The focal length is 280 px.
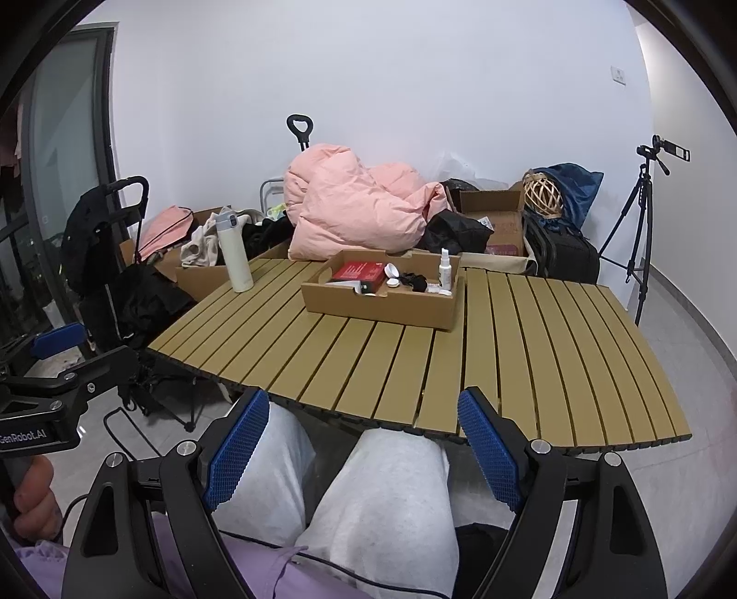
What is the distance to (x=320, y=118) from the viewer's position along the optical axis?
1.063 meters

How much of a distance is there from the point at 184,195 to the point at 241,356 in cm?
159.4

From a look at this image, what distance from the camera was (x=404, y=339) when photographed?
49.7 centimetres

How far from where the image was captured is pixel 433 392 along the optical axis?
0.387 meters

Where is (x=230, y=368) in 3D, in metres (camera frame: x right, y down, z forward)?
(-0.242, 0.102, 0.464)

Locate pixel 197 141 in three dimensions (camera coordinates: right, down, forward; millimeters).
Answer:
(-992, -1017, 1242)

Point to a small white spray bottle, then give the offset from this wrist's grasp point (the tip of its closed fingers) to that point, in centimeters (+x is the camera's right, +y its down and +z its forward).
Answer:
(445, 267), offset (17.4, -13.3, 46.4)

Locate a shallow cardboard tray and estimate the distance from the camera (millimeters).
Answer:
(383, 307), 529 millimeters

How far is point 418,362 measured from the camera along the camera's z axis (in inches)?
17.40

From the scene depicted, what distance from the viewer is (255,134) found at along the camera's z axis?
1170 mm

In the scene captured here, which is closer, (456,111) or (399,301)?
(399,301)

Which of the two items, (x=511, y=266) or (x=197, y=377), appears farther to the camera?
(x=197, y=377)

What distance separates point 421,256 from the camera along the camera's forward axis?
0.656 metres

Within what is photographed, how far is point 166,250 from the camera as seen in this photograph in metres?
1.227

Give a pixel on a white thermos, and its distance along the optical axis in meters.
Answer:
[234, 254], 0.669 meters

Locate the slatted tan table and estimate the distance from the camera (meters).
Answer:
(530, 350), 0.432 meters

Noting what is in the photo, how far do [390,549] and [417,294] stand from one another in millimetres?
393

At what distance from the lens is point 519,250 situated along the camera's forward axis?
804 mm

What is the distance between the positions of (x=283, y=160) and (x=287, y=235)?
1.569ft

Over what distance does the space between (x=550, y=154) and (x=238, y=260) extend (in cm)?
124.4

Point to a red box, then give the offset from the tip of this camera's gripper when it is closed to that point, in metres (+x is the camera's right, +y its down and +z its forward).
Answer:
[359,271], offset (-0.011, -0.134, 0.542)

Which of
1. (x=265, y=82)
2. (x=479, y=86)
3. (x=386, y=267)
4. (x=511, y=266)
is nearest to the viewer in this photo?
(x=386, y=267)
